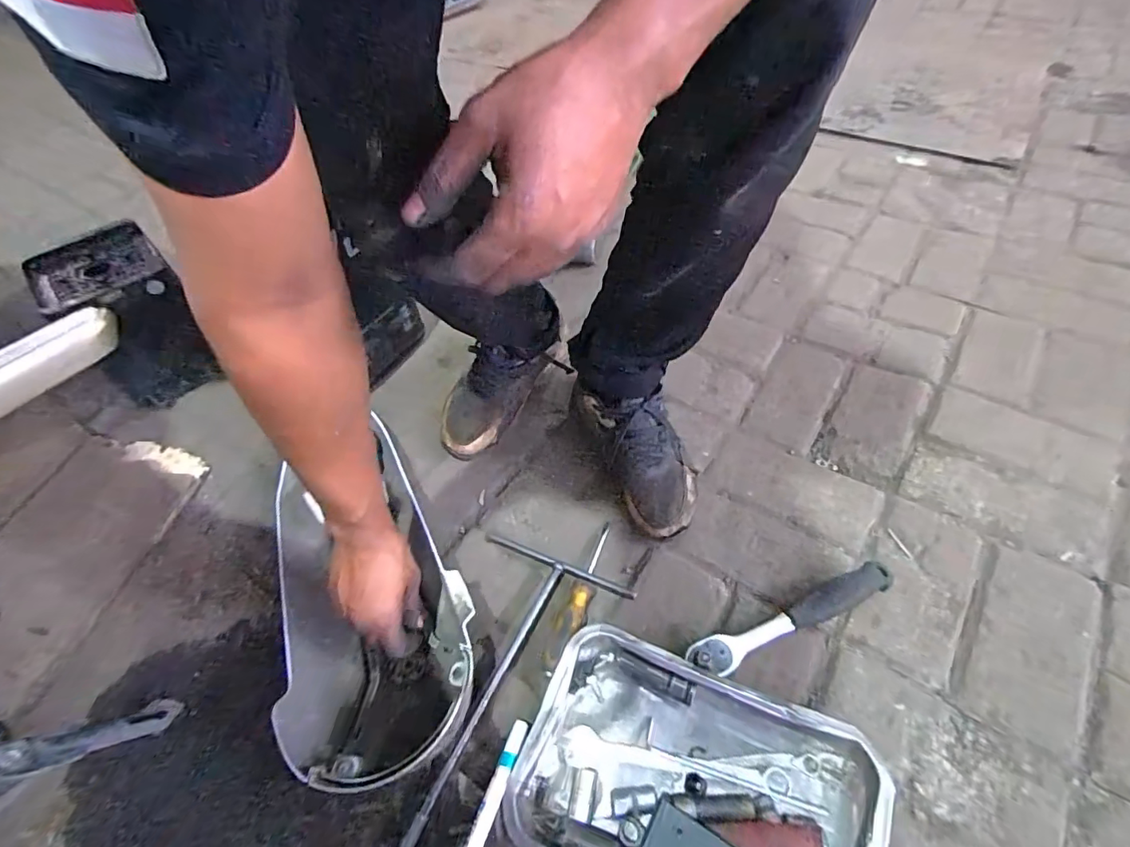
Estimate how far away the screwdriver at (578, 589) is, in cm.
58.9
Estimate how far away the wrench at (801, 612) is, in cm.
55.1
